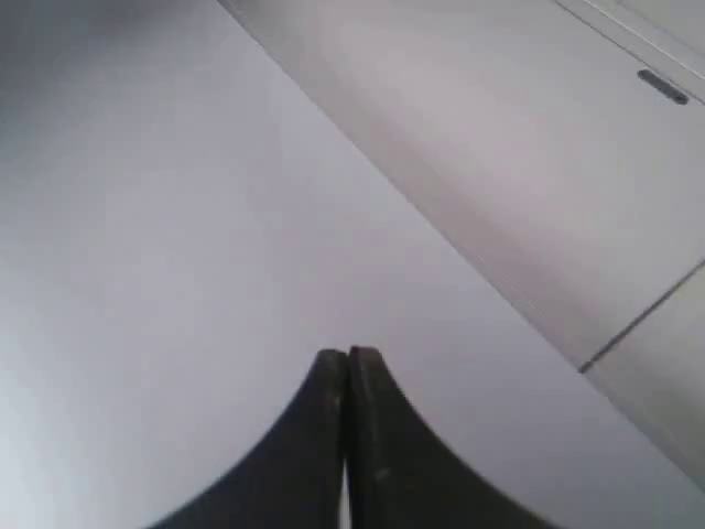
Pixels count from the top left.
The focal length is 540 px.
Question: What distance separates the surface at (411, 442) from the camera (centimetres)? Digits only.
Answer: 8

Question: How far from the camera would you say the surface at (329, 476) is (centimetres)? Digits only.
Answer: 7

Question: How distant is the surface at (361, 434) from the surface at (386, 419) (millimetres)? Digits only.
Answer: 5

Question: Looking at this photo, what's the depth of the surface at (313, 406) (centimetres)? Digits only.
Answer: 9

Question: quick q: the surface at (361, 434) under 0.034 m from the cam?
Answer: Nope.

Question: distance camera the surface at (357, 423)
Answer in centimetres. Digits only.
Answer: 9

